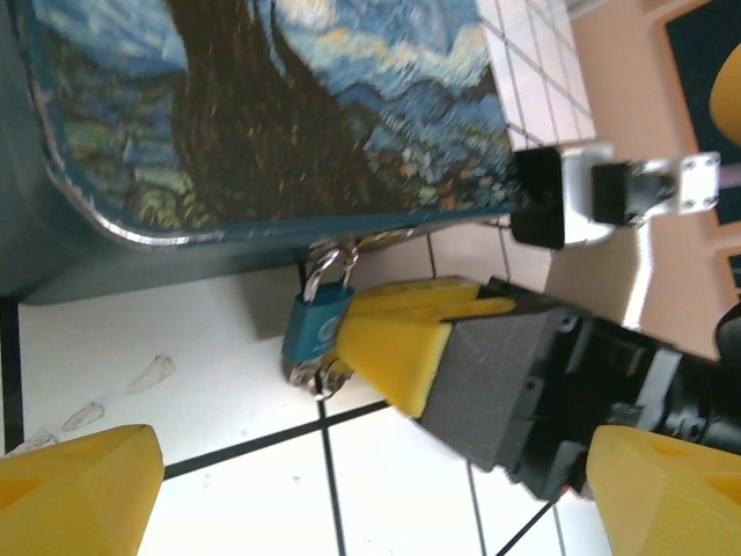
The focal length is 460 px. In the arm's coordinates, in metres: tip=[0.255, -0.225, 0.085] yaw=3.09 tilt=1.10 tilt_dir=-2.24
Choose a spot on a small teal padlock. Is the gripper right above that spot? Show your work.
Small teal padlock: at (315, 329)
Spot straight below the gripper: (189, 446)
Error right in the image ≈ 0.025 m
Error up in the image ≈ 0.038 m
Image right, in the arm's axes = (cos(yaw), sin(yaw)) = (cos(3.09), sin(3.09)) = (-0.999, 0.052)
Image up, in the arm's axes = (-sin(yaw), cos(yaw)) = (-0.052, -0.999)
Move = error right · image right + error up · image up = 0.025 · (-0.999, 0.052) + 0.038 · (-0.052, -0.999) = (-0.027, -0.037) m
Goal = tip + move = (0.255, -0.225) + (-0.027, -0.037) = (0.228, -0.262) m
Distance to move = √((-0.027)² + (-0.037)²) = 0.046 m
Lined up (within 0.02 m)? 0.046 ≥ 0.02, so no
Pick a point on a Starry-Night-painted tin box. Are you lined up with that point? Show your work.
Starry-Night-painted tin box: at (290, 116)
Spot straight below the gripper: (189, 446)
Error right in the image ≈ -0.027 m, ignoring height (the point only appears right of the landing spot because of the viewpoint)
Error up in the image ≈ 0.068 m
Image right, in the arm's axes = (cos(yaw), sin(yaw)) = (cos(3.09), sin(3.09)) = (-0.999, 0.052)
Image up, in the arm's axes = (-sin(yaw), cos(yaw)) = (-0.052, -0.999)
Move = error right · image right + error up · image up = -0.027 · (-0.999, 0.052) + 0.068 · (-0.052, -0.999) = (0.023, -0.069) m
Goal = tip + move = (0.255, -0.225) + (0.023, -0.069) = (0.278, -0.294) m
Distance to move = √(0.023² + (-0.069)²) = 0.073 m
Lined up (within 0.02 m)? 0.073 ≥ 0.02, so no
